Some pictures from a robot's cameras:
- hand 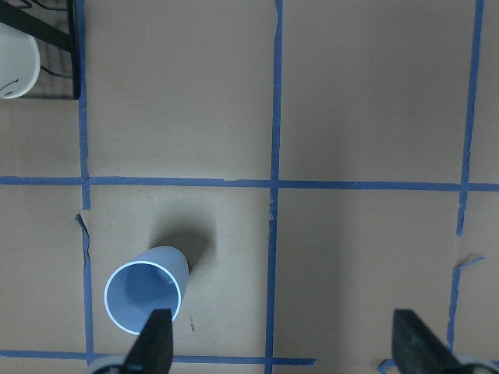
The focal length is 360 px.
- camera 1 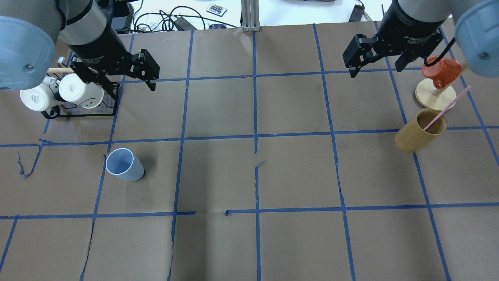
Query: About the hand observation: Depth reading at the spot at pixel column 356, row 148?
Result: 45.7 centimeters, roughly.
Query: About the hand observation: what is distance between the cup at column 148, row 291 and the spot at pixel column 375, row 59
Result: ~40.1 centimeters
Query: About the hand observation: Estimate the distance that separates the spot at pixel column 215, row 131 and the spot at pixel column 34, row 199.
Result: The distance is about 25.0 centimeters.
